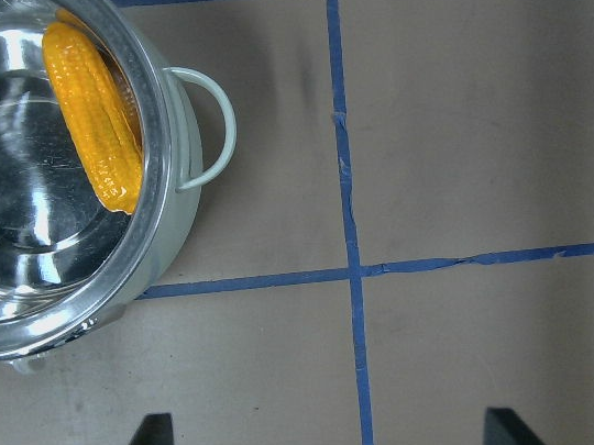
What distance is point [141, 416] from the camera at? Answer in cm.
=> Around 42.6 centimeters.
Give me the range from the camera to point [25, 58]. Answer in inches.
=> About 14.6 inches.
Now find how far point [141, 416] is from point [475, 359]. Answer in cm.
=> Estimated: 29.1 centimeters.
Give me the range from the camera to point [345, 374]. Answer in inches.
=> 17.1 inches from the camera.
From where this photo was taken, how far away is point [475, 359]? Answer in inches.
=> It's about 17.3 inches away.
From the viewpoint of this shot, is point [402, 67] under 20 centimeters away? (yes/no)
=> no
